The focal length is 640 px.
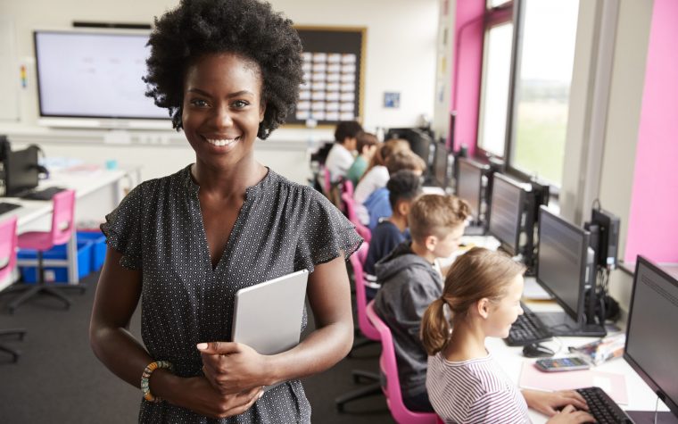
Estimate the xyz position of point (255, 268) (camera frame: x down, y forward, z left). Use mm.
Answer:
(100, 1129, 148)

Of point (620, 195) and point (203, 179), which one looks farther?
point (620, 195)

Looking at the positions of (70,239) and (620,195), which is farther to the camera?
(70,239)

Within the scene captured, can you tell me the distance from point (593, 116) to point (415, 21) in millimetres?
4625

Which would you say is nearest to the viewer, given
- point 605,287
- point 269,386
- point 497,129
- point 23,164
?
point 269,386

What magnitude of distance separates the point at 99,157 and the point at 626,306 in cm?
603

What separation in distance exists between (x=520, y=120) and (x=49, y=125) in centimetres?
509

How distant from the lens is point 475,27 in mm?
5867

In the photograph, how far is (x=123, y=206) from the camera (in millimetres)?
1194

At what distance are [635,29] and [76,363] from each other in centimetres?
326

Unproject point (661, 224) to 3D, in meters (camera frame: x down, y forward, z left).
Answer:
(0.05, 2.61, -1.32)

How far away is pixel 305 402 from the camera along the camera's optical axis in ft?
4.06

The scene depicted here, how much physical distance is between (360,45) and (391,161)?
3.00m

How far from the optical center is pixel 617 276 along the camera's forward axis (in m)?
2.64

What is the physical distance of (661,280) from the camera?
1.70 metres

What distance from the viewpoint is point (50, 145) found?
7.07m

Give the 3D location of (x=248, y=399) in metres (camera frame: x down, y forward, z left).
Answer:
(0.32, 1.10, 0.16)

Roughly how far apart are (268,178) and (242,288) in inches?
9.7

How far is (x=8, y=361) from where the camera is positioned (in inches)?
141

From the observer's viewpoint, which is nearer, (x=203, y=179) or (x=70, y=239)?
(x=203, y=179)

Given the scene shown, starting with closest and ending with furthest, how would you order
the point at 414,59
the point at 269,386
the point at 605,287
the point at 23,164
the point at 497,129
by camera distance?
the point at 269,386 < the point at 605,287 < the point at 23,164 < the point at 497,129 < the point at 414,59

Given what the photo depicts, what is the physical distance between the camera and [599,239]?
8.09 ft

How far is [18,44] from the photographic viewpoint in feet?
22.6
